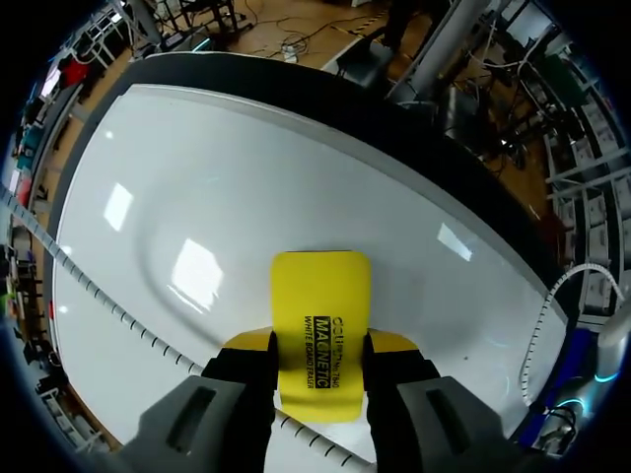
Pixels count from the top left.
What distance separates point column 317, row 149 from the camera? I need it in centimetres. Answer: 14
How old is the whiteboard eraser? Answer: I can't tell its age from the photo.
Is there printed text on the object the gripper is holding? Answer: Yes, there is text printed on it.
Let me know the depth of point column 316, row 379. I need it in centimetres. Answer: 9
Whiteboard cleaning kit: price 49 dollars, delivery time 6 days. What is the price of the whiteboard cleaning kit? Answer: The kit's price is 49 dollars.
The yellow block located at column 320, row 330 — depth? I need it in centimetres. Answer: 9
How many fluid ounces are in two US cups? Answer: 16 fluid ounces.
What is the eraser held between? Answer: The gripper's two fingers.
